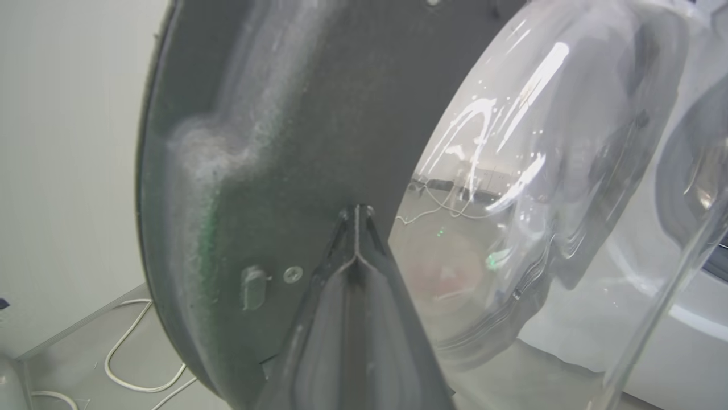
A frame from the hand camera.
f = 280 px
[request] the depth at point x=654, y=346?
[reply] 41.9 centimetres
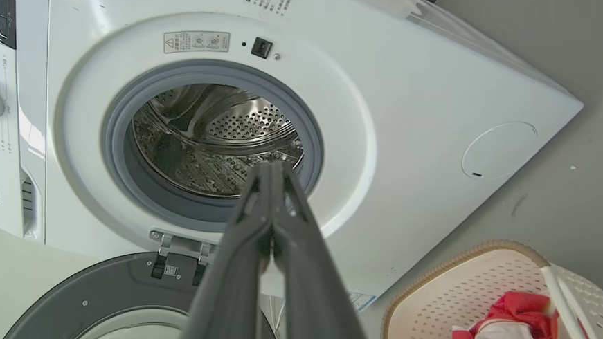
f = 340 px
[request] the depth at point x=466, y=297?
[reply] 56.9 centimetres
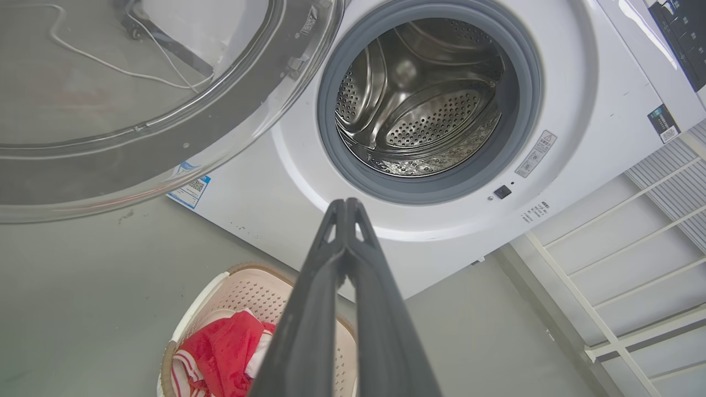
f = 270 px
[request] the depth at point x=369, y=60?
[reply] 73.4 centimetres
